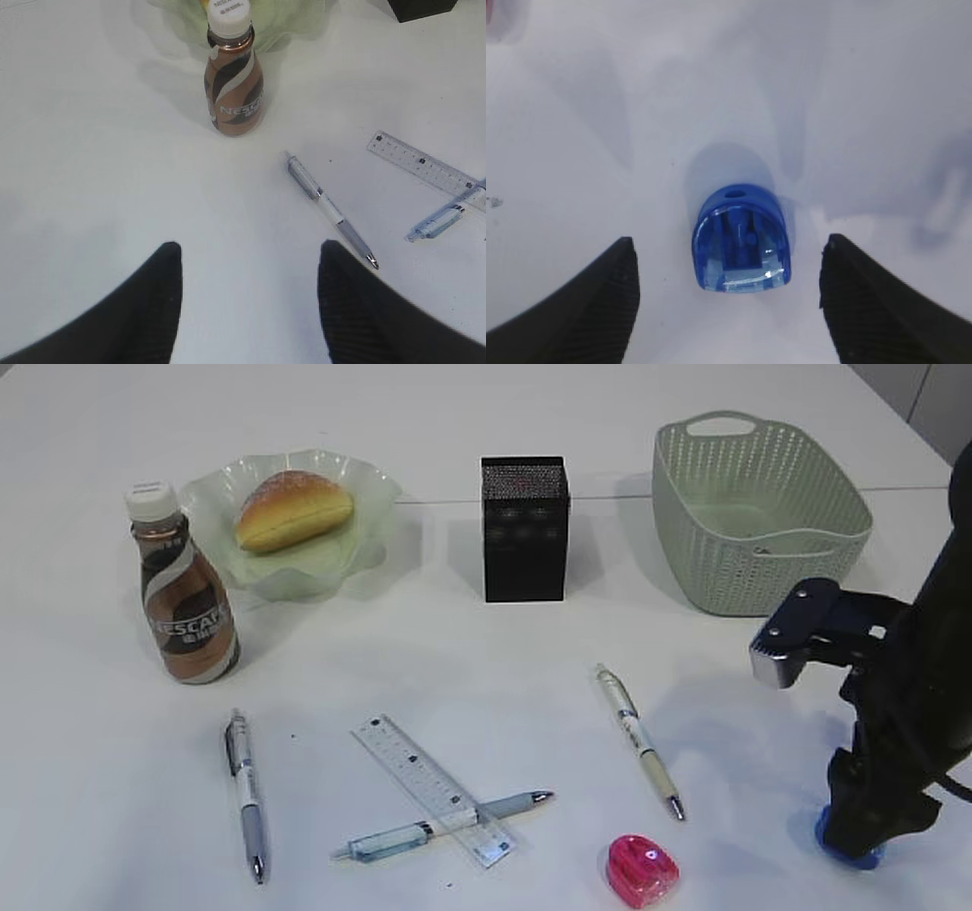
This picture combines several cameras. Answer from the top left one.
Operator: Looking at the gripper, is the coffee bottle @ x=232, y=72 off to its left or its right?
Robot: left
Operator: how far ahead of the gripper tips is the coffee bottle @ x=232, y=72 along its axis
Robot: approximately 22.1 centimeters
